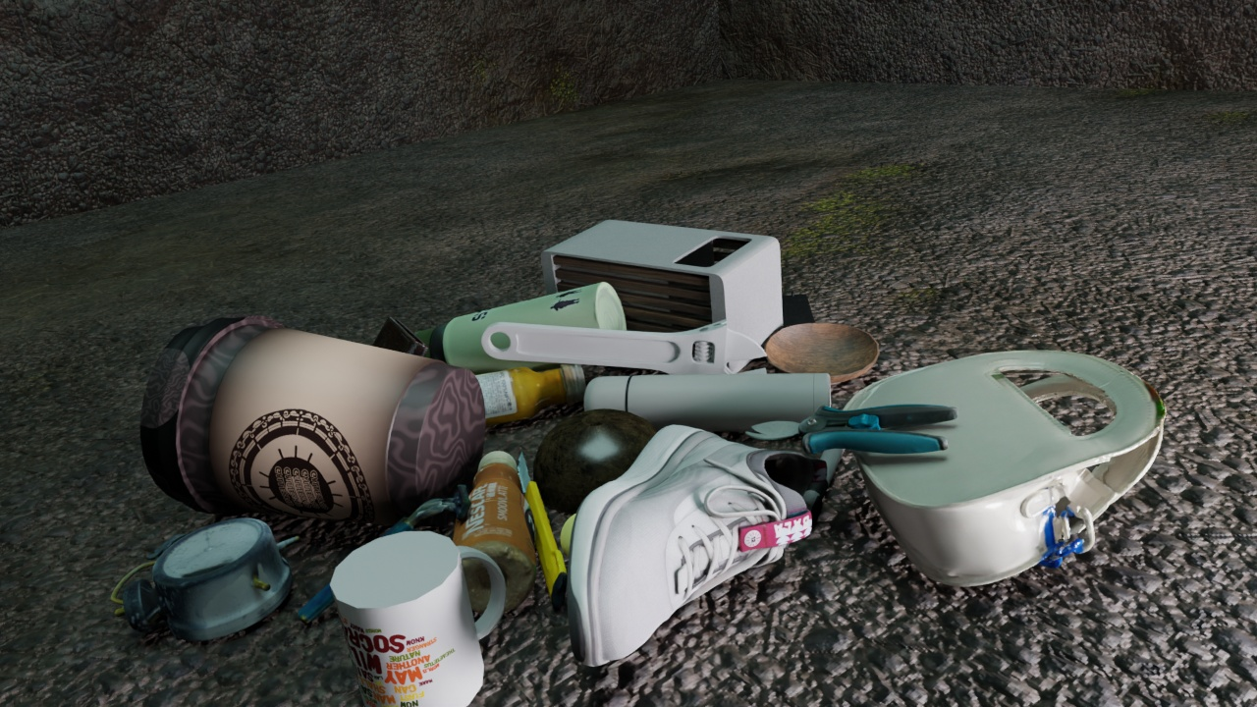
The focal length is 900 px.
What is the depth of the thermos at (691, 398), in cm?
82.7
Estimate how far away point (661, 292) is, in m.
0.916
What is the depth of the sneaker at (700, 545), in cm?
59.3
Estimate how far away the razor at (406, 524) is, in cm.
63.8
